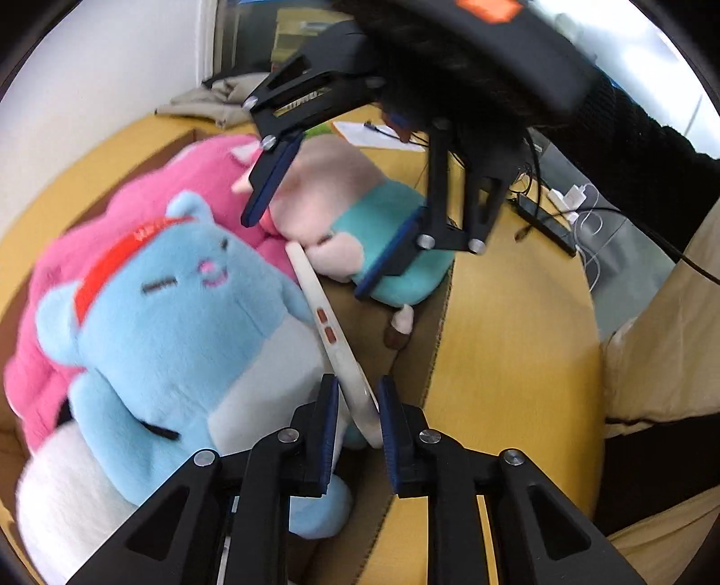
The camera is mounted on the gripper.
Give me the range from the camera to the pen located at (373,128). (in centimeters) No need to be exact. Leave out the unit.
48
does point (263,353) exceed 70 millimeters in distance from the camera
Yes
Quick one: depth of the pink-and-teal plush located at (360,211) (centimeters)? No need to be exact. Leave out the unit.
19
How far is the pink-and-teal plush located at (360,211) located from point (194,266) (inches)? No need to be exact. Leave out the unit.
5
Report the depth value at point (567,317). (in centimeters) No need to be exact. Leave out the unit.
34
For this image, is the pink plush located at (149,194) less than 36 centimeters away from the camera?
Yes
